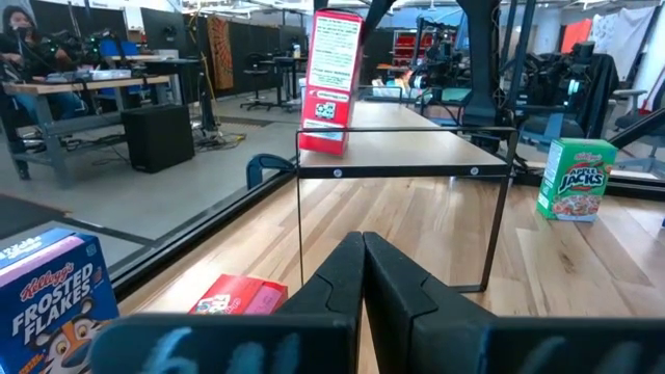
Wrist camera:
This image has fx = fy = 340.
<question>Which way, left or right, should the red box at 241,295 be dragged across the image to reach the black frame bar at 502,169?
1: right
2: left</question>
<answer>1</answer>
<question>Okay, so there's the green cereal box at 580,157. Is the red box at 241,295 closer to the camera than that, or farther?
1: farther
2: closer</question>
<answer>2</answer>
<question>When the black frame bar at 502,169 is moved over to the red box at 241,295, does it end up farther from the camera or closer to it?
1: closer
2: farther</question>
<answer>1</answer>
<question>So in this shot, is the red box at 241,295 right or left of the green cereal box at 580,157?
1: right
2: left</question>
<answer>2</answer>
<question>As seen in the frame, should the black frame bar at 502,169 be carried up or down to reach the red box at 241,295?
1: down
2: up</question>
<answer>1</answer>
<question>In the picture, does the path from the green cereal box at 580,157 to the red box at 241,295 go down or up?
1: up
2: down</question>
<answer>2</answer>
